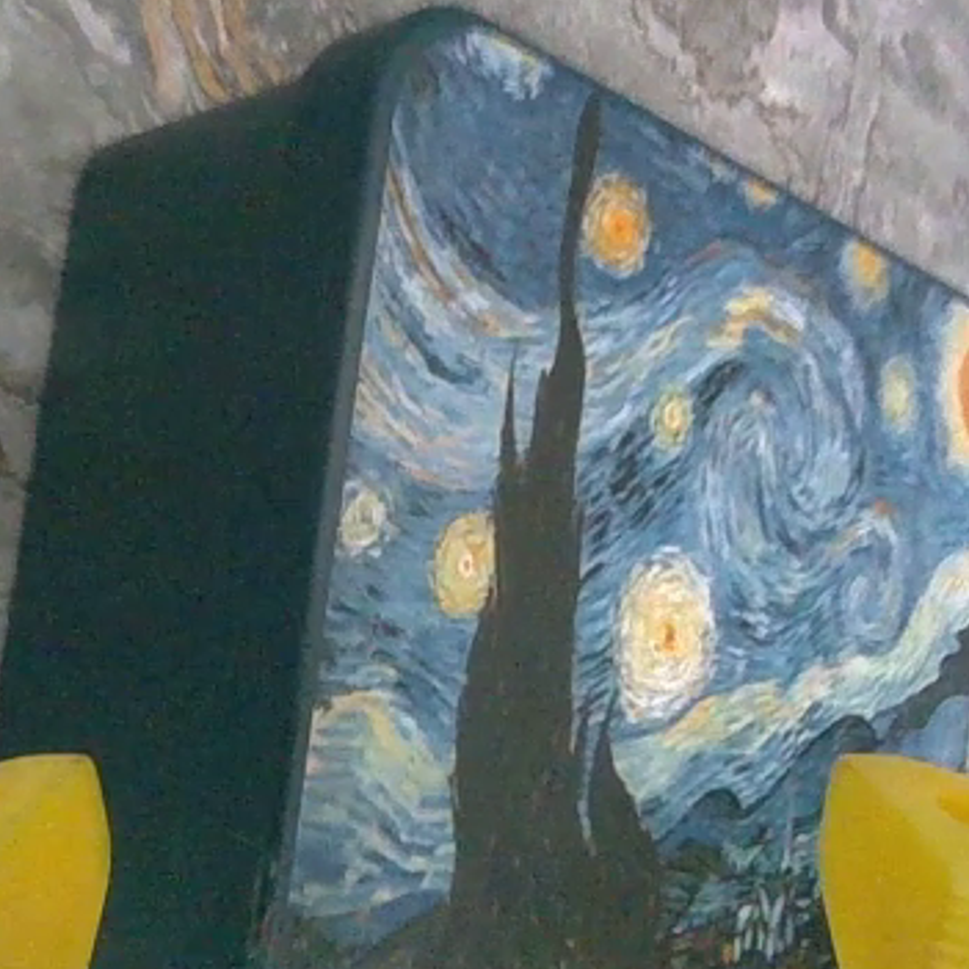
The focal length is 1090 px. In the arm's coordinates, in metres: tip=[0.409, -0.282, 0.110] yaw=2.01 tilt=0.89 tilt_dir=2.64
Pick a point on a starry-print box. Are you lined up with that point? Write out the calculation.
Starry-print box: at (509, 484)
Where the gripper would land if lowered vertically: (328, 770)
Offset right in the picture ≈ 0.025 m
Offset up in the picture ≈ 0.027 m
Picture right, in the arm's axes = (cos(yaw), sin(yaw)) = (cos(2.01), sin(2.01)) = (-0.425, 0.905)
Picture up, in the arm's axes = (-sin(yaw), cos(yaw)) = (-0.905, -0.425)
Move = offset right * picture right + offset up * picture up = 0.025 * (-0.425, 0.905) + 0.027 * (-0.905, -0.425) = (-0.035, 0.011) m
Goal = tip + move = (0.409, -0.282) + (-0.035, 0.011) = (0.374, -0.271) m
Length of the move = sqrt((-0.035)^2 + 0.011^2) = 0.037 m
Lined up (within 0.02 m)? 0.037 >= 0.02, so no
